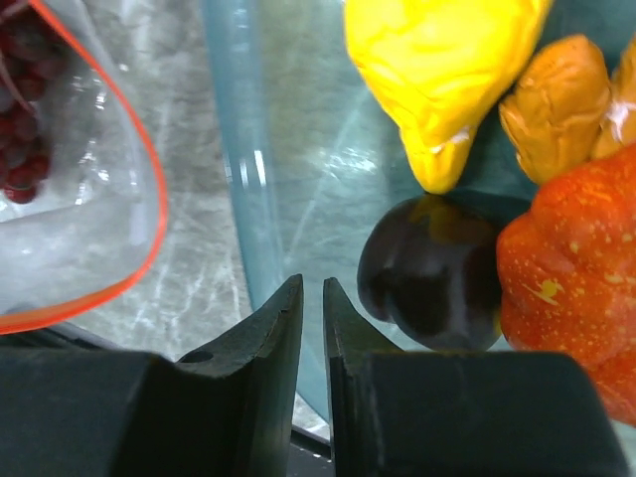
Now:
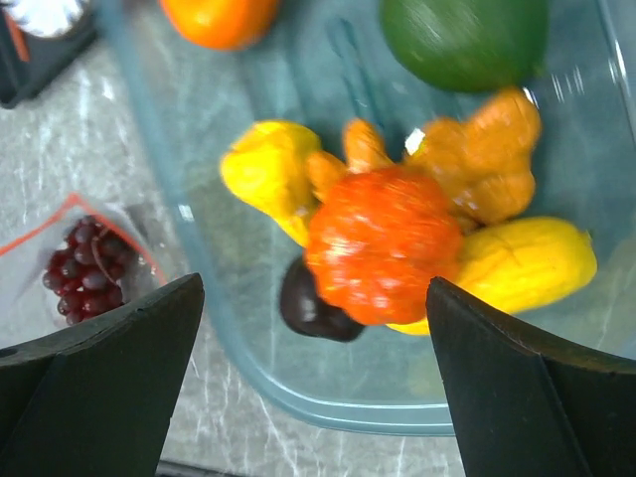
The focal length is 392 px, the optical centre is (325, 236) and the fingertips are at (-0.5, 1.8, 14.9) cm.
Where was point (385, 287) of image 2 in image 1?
out of view
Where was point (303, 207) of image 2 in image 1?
[467, 127]
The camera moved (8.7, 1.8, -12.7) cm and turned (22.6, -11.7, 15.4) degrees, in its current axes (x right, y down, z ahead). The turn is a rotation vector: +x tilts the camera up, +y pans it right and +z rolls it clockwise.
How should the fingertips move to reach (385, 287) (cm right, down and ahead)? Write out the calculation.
In image 1: out of view, so can't triangulate
Depth by eye ~ 18.4 cm
Right of the camera = (x - centre x) * depth / focal length = (385 - 325) * 18.4 / 392 = 2.8 cm
Down from the camera = (y - centre y) * depth / focal length = (287 - 236) * 18.4 / 392 = 2.4 cm
From the fingertips = (right, down, depth) - fingertips = (2.8, 2.4, 18.4) - (-0.5, 1.8, 14.9) = (3.3, 0.6, 3.5) cm
If I closed now, would that point be between the fingertips? no
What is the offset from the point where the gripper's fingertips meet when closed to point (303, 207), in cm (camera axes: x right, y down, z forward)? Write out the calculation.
In image 1: (467, 127)
Lens distortion: small
Corrected for the turn = (467, 127) rotated by (-22.6, 11.7, -15.4) degrees = (540, 234)
Parallax in x = 540 - 303 = 237 px
Pixels from centre = 540 - 325 = 215 px
Depth = (focal length * move right - pixels from centre * move ahead) / parallax = (392 * 8.7 - 215 * (-12.7)) / 237 = (3410.4 - (-2730.5)) / 237 = 6140.9 / 237 = 25.9 cm
Right of the camera = (x - centre x) * depth / focal length = (303 - 325) * 25.9 / 392 = -1.5 cm
Down from the camera = (y - centre y) * depth / focal length = (207 - 236) * 25.9 / 392 = -1.9 cm
From the fingertips = (right, down, depth) - fingertips = (-1.5, -1.9, 25.9) - (-0.5, 1.8, 14.9) = (-1.0, -3.7, 11.0) cm
If I closed now, would that point be between the fingertips? no
